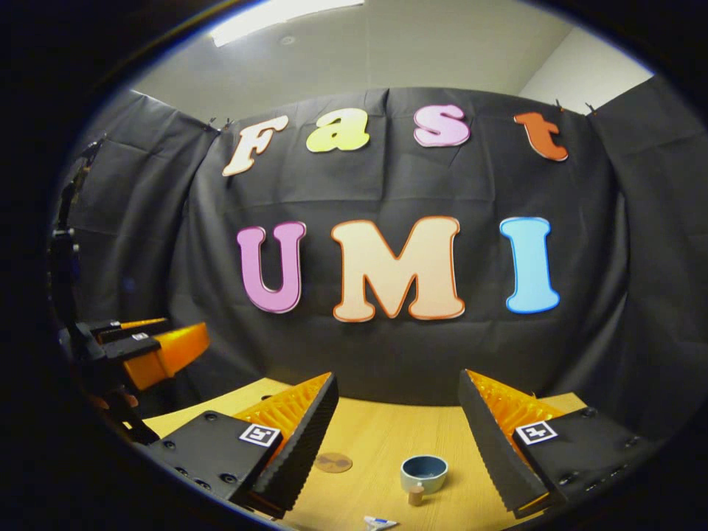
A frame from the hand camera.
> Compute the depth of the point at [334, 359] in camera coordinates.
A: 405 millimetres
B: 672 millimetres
B
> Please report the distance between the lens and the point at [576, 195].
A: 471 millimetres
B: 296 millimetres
A
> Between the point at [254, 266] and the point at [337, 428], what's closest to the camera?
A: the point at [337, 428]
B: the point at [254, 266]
A
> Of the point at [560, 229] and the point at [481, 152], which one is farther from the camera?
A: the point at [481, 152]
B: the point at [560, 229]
A
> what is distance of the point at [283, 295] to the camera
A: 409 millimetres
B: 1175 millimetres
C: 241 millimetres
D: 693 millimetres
D
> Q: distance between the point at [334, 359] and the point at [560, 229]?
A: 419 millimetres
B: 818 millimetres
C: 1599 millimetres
B
